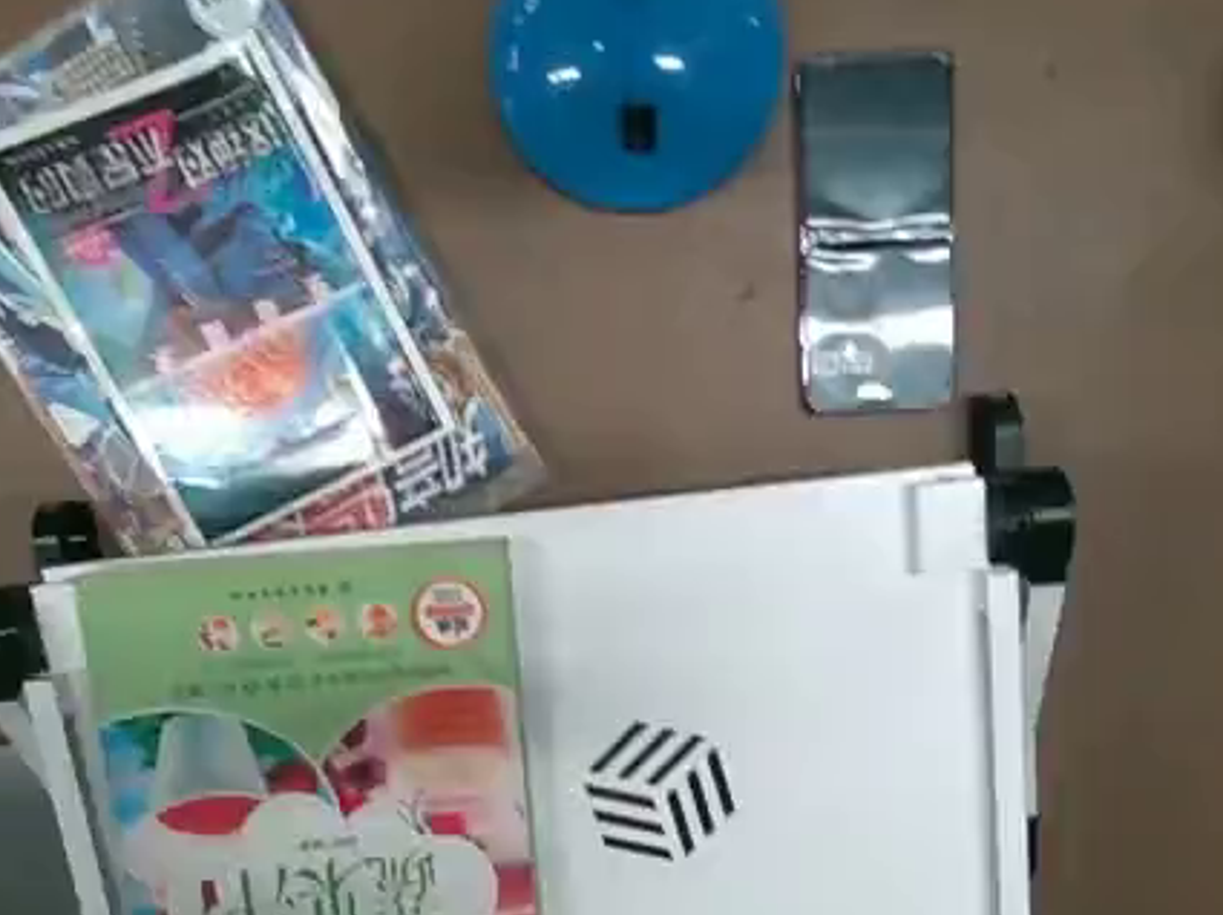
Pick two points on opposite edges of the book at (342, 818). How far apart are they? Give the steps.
Real size ≈ 19.0 cm
Edges: (98, 839), (528, 803)
Size in the image = √((528 - 98)² + (839 - 803)²) = 432 px
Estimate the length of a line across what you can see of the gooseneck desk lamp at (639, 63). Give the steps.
Real size ≈ 13.5 cm
Edges: (493, 63), (781, 63)
Size in the image = 781 - 493 = 288 px
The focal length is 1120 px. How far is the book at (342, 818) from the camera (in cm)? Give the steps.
Distance from the camera = focal length × real size / size in the image = 1120 × 19.0 / 432 = 49.3 cm
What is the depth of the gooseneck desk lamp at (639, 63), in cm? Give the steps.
Distance from the camera = focal length × real size / size in the image = 1120 × 13.5 / 288 = 52.5 cm
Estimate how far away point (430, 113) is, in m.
0.54
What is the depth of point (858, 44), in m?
0.53
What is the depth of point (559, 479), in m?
0.57
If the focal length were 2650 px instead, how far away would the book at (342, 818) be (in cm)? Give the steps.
Distance from the camera = focal length × real size / size in the image = 2650 × 19.0 / 432 = 116.6 cm
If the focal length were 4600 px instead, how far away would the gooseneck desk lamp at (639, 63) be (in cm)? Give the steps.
Distance from the camera = focal length × real size / size in the image = 4600 × 13.5 / 288 = 215.6 cm
